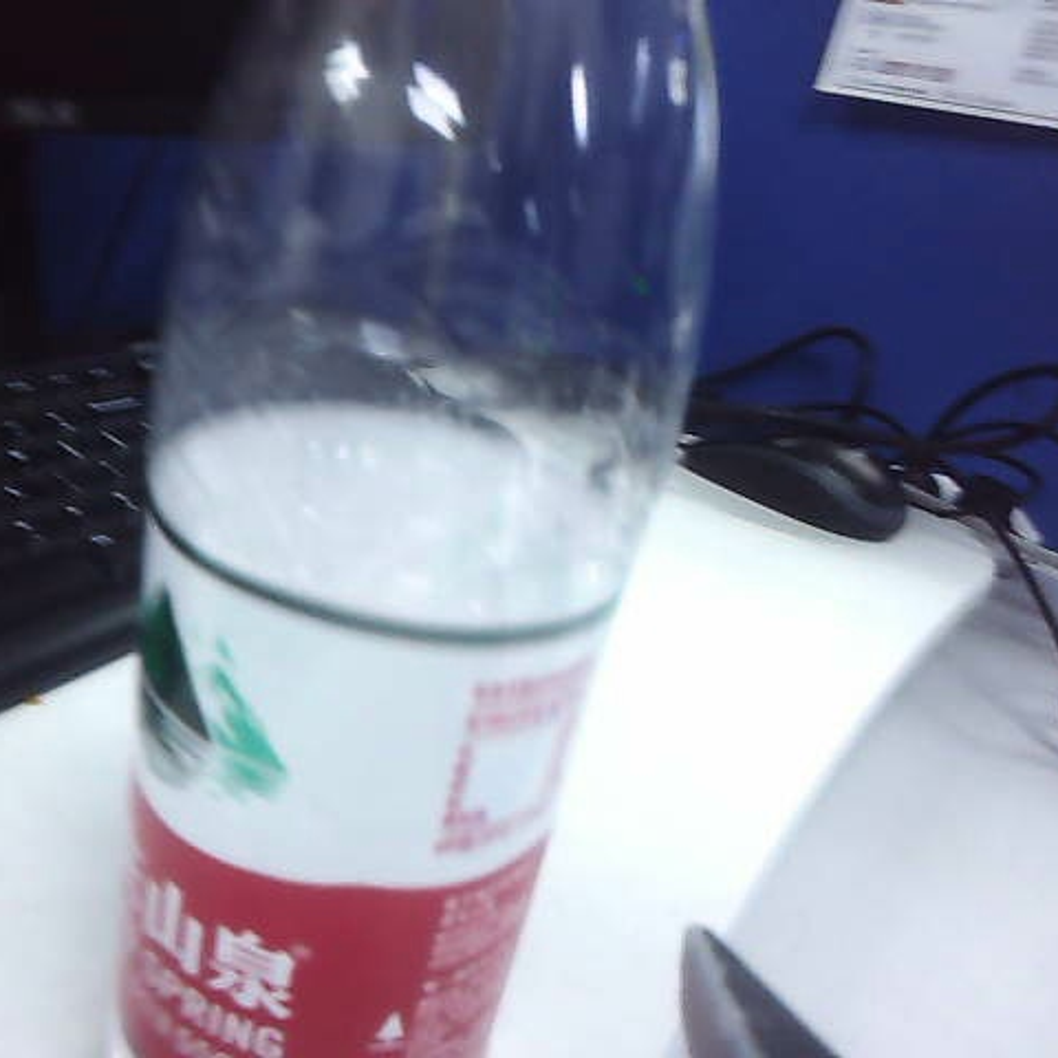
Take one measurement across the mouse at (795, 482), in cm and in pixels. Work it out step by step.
Real size ≈ 3.9 cm
Edges: (785, 514), (810, 439)
Size in pixels = sqrt((810 - 785)^2 + (514 - 439)^2) = 79 px
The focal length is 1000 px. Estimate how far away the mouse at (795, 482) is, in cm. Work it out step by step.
Distance from the camera = focal length * real size / size in pixels = 1000 * 3.9 / 79 = 49.4 cm
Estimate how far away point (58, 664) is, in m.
0.290
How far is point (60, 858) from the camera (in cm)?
23.5
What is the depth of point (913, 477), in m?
0.533
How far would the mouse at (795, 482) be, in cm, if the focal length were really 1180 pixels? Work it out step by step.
Distance from the camera = focal length * real size / size in pixels = 1180 * 3.9 / 79 = 58.3 cm
